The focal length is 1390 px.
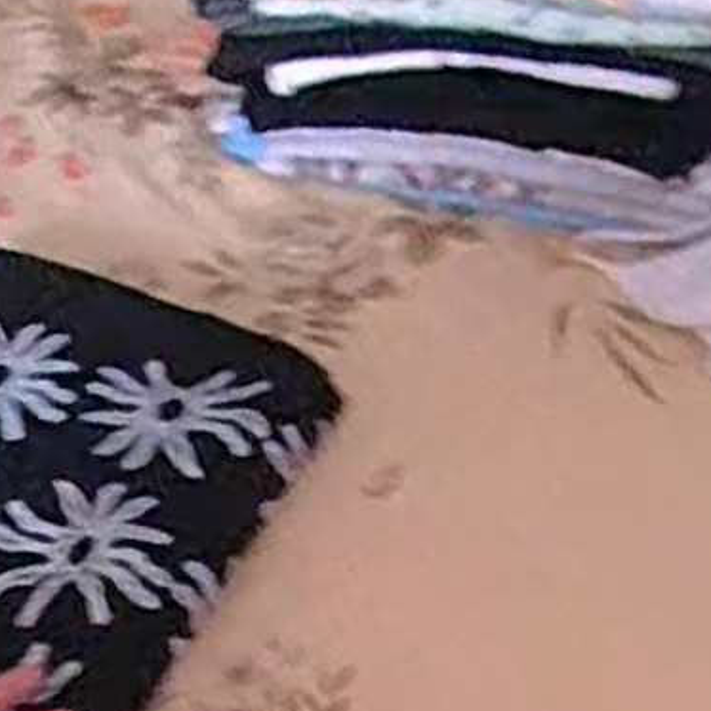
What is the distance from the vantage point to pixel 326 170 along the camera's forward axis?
91.4 centimetres

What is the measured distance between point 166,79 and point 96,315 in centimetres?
35.1

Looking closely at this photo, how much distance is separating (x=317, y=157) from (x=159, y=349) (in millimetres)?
220

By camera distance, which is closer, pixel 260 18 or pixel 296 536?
pixel 296 536

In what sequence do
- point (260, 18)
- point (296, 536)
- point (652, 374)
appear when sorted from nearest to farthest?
point (296, 536) < point (652, 374) < point (260, 18)

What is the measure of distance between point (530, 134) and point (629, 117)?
5.9cm

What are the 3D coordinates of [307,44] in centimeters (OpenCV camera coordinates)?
(-3.0, -18.9, 86.3)

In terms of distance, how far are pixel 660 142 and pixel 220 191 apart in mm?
280

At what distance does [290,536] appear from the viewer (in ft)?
2.192

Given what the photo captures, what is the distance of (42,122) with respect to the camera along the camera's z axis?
0.984 meters

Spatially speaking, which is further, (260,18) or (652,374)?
(260,18)

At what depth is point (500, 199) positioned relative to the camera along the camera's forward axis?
0.891m

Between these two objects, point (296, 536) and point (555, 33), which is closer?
point (296, 536)

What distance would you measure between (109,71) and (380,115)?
0.271m

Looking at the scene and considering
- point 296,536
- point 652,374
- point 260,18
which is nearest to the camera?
point 296,536

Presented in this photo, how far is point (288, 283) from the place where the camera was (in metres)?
0.830

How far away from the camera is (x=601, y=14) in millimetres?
792

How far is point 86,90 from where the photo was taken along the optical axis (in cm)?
100.6

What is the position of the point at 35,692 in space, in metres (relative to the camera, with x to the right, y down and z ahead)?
(-0.133, 0.141, 0.564)

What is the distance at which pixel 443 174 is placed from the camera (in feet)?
2.942

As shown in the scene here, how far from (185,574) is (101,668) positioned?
6.2 centimetres

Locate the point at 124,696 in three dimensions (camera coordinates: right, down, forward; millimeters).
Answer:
(-97, 145, 577)

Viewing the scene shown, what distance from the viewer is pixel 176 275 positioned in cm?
82.2
